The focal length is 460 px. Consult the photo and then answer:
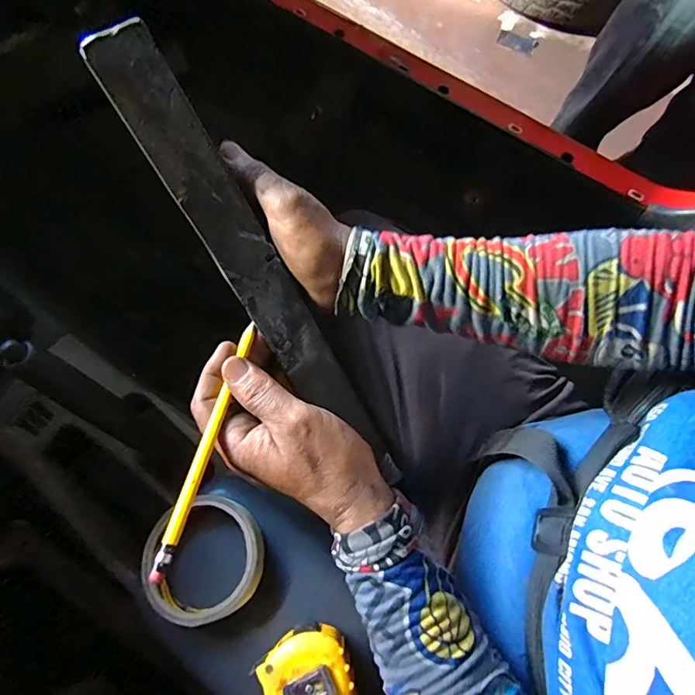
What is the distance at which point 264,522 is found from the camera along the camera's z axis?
373mm

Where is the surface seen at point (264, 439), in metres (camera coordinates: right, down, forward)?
(-0.050, 0.055, 0.276)

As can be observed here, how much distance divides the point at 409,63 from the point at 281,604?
812mm

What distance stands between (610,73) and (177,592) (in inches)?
37.94

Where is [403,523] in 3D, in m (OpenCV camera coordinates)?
(0.034, 0.108, 0.279)

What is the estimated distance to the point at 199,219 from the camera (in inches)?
11.35

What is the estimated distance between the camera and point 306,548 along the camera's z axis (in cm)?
37.0

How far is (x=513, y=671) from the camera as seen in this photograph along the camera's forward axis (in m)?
0.282

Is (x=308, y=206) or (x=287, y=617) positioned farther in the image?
(x=287, y=617)

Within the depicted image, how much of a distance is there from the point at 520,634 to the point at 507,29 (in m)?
1.755

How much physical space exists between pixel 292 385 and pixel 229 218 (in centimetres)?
12.4

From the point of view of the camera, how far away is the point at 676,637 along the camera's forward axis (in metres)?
0.185

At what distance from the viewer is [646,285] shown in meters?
0.261

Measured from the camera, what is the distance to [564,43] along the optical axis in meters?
1.442

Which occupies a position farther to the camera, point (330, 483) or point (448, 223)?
point (448, 223)

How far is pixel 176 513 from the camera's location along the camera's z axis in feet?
0.820

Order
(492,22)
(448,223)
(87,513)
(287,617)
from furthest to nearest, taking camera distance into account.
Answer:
(492,22) > (448,223) > (87,513) > (287,617)

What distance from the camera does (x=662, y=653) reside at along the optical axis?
0.608ft

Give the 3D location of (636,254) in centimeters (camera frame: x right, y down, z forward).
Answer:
(16.8, -5.4, 26.5)

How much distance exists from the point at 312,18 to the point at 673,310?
2.645 feet

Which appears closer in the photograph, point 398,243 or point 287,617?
point 398,243

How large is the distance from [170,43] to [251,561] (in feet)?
2.876

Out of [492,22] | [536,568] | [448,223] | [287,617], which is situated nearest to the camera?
[536,568]
